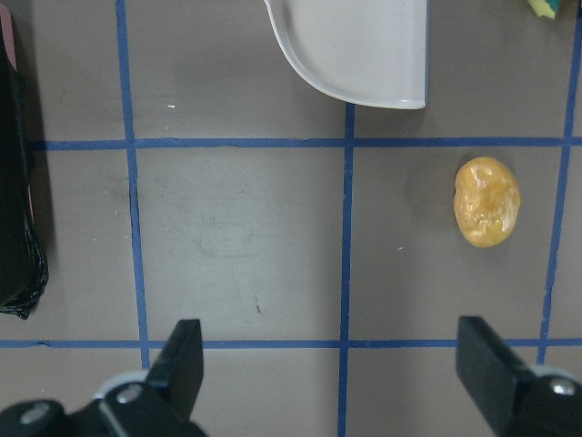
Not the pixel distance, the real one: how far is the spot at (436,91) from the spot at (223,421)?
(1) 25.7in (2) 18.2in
2
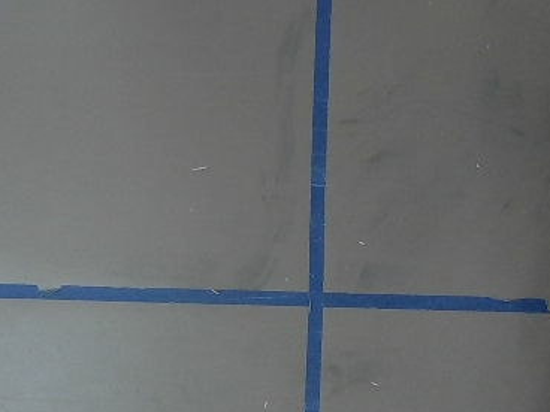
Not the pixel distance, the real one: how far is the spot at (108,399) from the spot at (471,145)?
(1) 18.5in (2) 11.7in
2
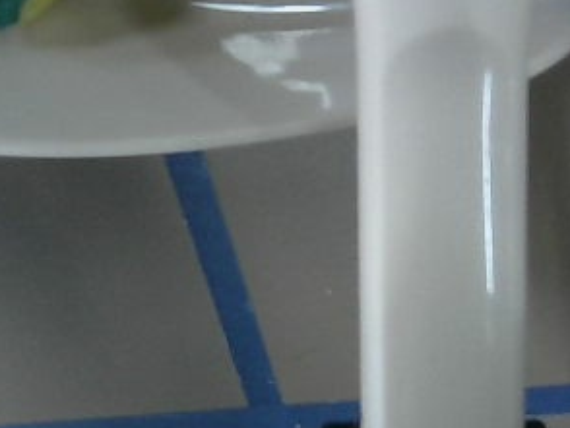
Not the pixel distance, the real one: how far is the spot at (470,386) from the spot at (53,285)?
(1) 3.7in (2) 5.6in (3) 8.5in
2
